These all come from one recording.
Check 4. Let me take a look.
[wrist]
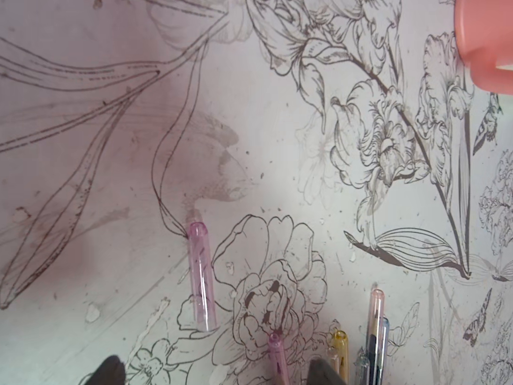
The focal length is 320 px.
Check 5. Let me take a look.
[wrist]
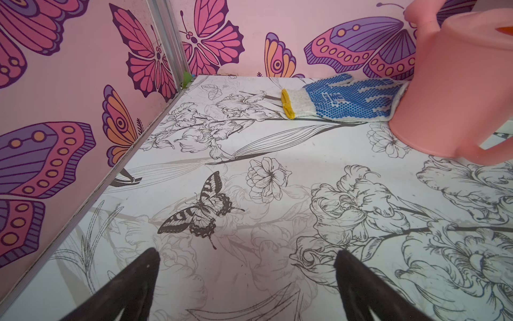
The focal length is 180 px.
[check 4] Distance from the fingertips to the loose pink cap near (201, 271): 56 mm.
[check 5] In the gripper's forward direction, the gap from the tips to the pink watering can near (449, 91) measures 131 mm.
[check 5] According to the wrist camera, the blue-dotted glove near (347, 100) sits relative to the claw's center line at 31 mm up.
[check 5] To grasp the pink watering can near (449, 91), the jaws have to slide right.
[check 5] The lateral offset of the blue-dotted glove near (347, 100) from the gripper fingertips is 169 mm to the right.
